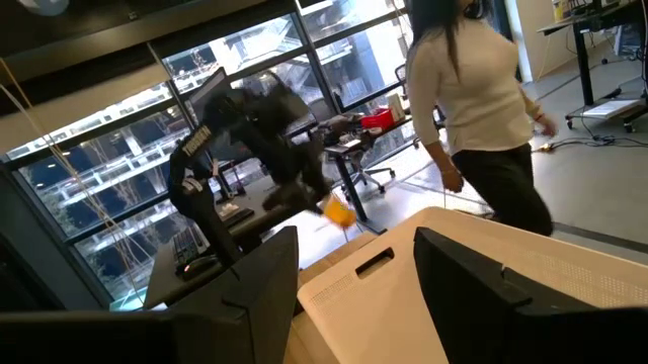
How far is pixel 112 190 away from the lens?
343.1 cm

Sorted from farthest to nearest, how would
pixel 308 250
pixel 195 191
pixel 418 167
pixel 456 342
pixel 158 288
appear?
pixel 418 167 → pixel 308 250 → pixel 158 288 → pixel 195 191 → pixel 456 342

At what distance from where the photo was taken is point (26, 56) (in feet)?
9.738

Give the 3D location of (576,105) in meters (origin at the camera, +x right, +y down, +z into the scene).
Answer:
(2.619, -0.832, 3.474)

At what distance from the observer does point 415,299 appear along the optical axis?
0.604 m

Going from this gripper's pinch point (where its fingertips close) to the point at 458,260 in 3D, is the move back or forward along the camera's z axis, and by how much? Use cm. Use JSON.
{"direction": "back", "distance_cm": 3.1}

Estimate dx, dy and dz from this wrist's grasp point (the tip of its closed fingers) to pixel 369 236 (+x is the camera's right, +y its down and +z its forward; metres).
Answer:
(0.111, 0.150, 0.941)

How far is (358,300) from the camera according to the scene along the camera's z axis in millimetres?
558

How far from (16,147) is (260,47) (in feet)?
8.381

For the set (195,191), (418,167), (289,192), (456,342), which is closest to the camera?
(456,342)

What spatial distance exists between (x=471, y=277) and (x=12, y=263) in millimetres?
3330

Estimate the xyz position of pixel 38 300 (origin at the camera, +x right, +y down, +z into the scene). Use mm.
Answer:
(-2216, 891, 2468)

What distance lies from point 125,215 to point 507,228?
391.0 centimetres

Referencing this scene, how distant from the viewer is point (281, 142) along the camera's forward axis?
0.567 metres

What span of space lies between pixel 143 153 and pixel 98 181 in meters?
0.522

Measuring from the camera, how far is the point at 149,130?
346.4 cm

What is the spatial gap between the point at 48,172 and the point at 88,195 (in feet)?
1.377

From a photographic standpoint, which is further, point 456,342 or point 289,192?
point 289,192

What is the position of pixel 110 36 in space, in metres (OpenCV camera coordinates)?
(-2.145, -1.429, 3.166)

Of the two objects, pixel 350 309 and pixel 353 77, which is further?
pixel 353 77

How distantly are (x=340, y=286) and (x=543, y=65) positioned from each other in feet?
18.400

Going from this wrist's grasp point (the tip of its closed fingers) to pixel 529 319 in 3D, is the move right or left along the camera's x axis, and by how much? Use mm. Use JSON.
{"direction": "right", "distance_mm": 22}

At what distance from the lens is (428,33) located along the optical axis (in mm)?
1236

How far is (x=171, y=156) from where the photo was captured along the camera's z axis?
0.654 meters

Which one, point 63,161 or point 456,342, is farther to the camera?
point 63,161

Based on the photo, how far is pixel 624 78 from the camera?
133.64 inches

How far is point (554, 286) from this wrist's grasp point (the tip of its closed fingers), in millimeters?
444
